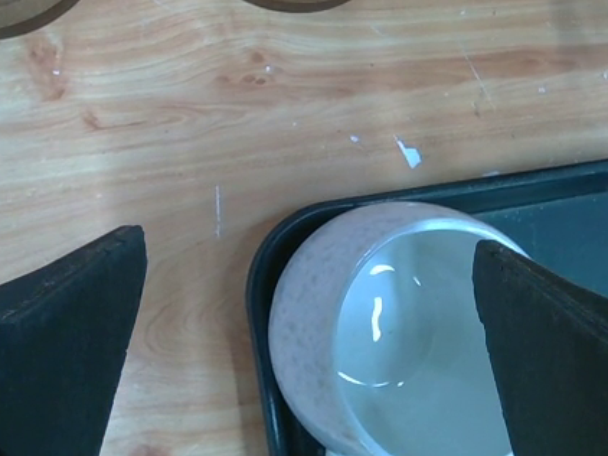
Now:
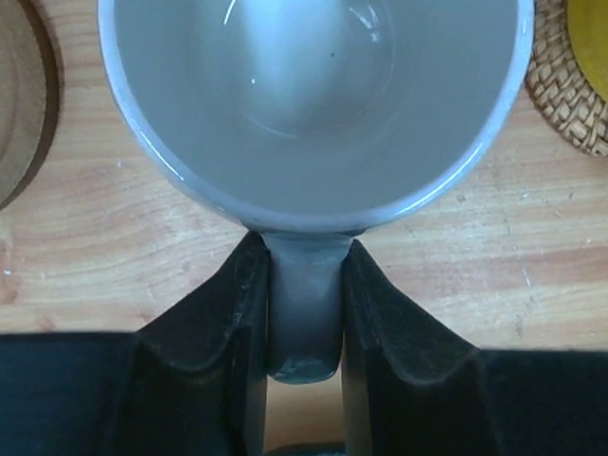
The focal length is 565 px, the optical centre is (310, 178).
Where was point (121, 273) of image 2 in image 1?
[157, 71]
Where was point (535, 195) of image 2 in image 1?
[469, 12]
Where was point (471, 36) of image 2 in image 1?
out of view
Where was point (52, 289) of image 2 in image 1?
[96, 86]
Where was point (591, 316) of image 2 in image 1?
[527, 102]
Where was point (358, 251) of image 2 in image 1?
on the gripper
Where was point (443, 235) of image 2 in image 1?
[409, 40]
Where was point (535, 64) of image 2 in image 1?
out of view
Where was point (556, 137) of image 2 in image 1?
out of view
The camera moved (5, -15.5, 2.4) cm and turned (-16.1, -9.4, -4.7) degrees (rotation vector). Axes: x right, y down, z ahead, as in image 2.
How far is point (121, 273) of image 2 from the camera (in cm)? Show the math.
In image 1: (157, 71)
Lens distortion: small
Without the rotation = (157, 71) rotated by (16.1, 9.4, 4.7) degrees = (260, -111)
Shift in y = -111 - 273 = -384 px
Pixels from centre = -111 - 178 = -289 px
Depth = (focal length * move down - pixels from centre * move ahead) / shift = (565 * (-15.5) - (-289) * 2.4) / (-384) = (-8757.5 - (-693.6)) / (-384) = -8063.9 / (-384) = 21.0 cm
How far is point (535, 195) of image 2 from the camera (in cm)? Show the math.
In image 1: (469, 12)
Lens distortion: small
Without the rotation = (469, 12) rotated by (16.1, 9.4, 4.7) degrees = (630, -180)
Shift in y = -180 - 195 = -375 px
Pixels from centre = -180 - 178 = -358 px
Depth = (focal length * move down - pixels from centre * move ahead) / shift = (565 * (-15.5) - (-358) * 2.4) / (-375) = (-8757.5 - (-859.2)) / (-375) = -7898.3 / (-375) = 21.1 cm
